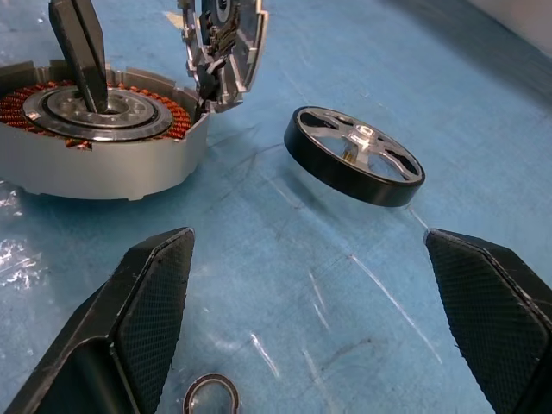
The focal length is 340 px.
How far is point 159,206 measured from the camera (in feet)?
0.549

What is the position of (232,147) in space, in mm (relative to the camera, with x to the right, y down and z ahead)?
(-24, -36, 206)

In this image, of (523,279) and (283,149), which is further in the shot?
(283,149)

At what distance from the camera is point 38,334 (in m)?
0.122

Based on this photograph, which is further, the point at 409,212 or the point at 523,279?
the point at 409,212

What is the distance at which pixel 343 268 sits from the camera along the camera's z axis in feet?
0.571

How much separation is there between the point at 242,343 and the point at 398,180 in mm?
110

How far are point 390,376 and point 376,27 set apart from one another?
1.210 feet

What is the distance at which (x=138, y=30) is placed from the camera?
0.259 metres

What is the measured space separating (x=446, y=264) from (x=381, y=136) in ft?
0.476

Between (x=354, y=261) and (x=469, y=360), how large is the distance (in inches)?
3.86

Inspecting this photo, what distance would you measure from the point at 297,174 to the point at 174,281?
133 millimetres

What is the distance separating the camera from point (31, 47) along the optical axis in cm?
21.5

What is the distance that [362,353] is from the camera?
0.494 feet

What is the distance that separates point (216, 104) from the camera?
15.8 centimetres

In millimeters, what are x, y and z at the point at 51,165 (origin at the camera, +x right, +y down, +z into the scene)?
(-80, -16, 123)

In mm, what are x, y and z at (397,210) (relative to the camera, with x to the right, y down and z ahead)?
(77, 1, 210)

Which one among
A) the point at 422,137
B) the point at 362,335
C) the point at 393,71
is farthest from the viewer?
the point at 393,71

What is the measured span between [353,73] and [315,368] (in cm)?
25.0

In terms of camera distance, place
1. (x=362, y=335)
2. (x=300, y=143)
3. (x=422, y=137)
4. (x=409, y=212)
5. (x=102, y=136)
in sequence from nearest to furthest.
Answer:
(x=102, y=136), (x=362, y=335), (x=300, y=143), (x=409, y=212), (x=422, y=137)

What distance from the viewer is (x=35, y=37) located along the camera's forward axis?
0.222m

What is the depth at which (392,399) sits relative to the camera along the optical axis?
14.2 cm

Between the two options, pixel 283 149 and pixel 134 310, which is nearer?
pixel 134 310
